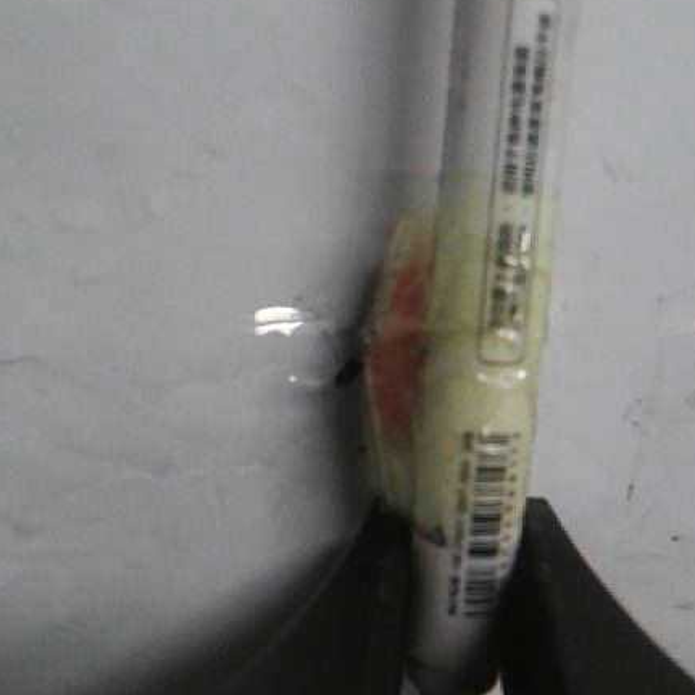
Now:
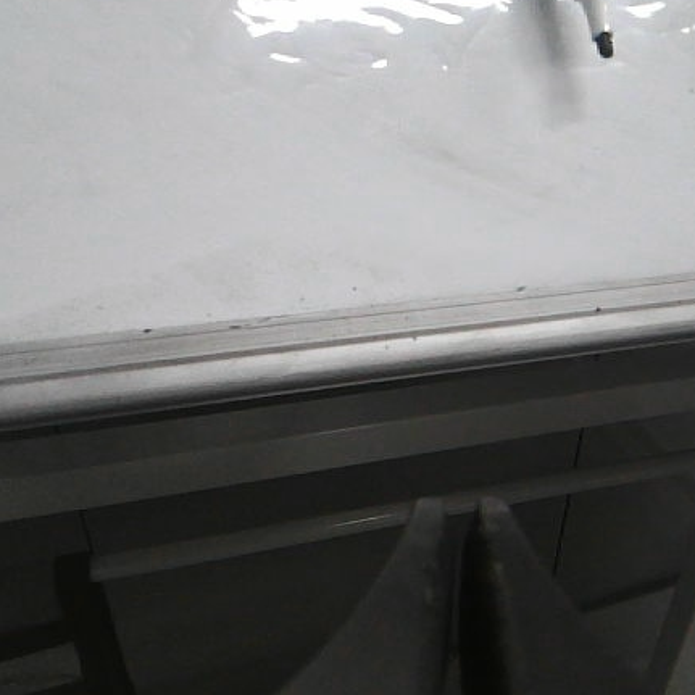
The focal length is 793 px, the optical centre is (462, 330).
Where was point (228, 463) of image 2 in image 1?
out of view
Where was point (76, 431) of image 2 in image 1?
out of view
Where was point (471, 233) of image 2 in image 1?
out of view
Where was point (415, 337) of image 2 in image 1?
out of view
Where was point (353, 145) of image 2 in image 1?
out of view
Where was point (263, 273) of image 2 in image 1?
out of view
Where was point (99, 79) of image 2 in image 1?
out of view
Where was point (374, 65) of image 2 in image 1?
out of view
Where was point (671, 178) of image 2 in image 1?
out of view
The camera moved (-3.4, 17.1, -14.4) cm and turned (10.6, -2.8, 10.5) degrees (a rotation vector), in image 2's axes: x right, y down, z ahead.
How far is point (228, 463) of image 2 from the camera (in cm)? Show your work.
Match in image 1: out of view, so can't triangulate
Depth by eye ≈ 22.1 cm
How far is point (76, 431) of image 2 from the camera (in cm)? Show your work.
Match in image 1: out of view, so can't triangulate
Depth by eye ≈ 19.9 cm
